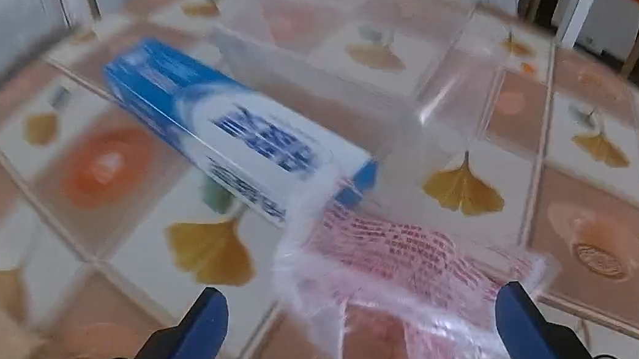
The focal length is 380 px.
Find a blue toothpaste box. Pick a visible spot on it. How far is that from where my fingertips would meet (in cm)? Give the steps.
Where the fingertips would meet: at (361, 295), depth ≈ 12.9 cm
Blue toothpaste box: at (259, 148), depth ≈ 17.9 cm
Forward = object depth - fingertip depth = 17.9 - 12.9 = 5.0 cm
Right of the fingertips ≈ -5.0 cm
Down from the fingertips ≈ -5.8 cm
Straight-line distance = √(forward² + right² + down²) = √(5.0² + (-5.0)² + (-5.8)²) = 9.1 cm
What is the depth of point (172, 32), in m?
0.31
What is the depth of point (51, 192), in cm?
19.0
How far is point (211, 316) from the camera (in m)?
0.10
